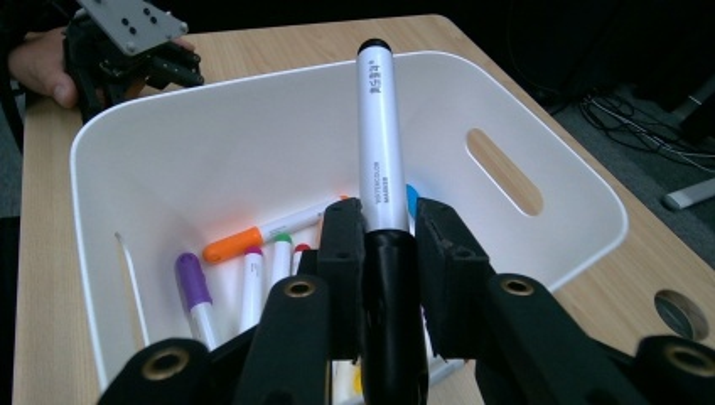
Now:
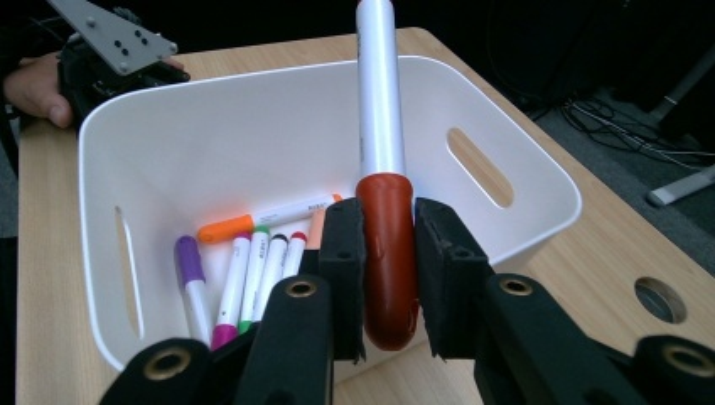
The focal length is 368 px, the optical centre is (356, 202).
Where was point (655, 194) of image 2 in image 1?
[671, 198]
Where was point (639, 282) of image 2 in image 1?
[660, 295]
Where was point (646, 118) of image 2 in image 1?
[668, 118]
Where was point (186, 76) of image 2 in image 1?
[196, 58]
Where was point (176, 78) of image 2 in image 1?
[186, 60]
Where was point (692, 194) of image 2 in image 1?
[710, 199]
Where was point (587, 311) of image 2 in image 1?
[603, 323]
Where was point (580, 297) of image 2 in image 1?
[597, 308]
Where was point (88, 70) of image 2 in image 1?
[94, 48]
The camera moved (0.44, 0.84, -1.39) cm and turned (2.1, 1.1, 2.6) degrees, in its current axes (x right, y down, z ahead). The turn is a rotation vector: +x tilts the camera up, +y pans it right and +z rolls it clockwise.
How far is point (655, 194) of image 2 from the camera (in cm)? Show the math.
Match in image 1: (671, 198)
Lens distortion: small
Without the rotation = (671, 198) rotated by (-2.1, -1.1, -2.6) degrees = (659, 198)
Parallax in x = 659 - 655 = 4 px, too small to triangulate
Depth ≈ 143.9 cm
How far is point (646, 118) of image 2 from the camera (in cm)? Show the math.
Match in image 1: (668, 118)
Lens distortion: small
Without the rotation = (668, 118) rotated by (-2.1, -1.1, -2.6) degrees = (650, 120)
Parallax in x = 650 - 646 = 4 px, too small to triangulate
Depth ≈ 183.9 cm
